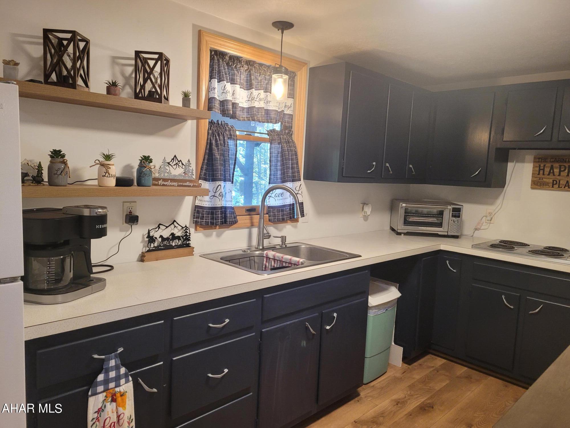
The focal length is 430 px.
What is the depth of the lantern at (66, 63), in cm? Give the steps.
Edge pixels: (67, 30), (67, 88)
Actual size: about 23.8 cm
Size in the image = 88 - 30 = 58 px
Depth = focal length * actual size / size in the image = 430 * 23.8 / 58 = 176.4 cm
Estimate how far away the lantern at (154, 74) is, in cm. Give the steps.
Edge pixels: (152, 51), (152, 102)
Actual size: about 24.5 cm
Size in the image = 102 - 51 = 51 px
Depth = focal length * actual size / size in the image = 430 * 24.5 / 51 = 206.6 cm
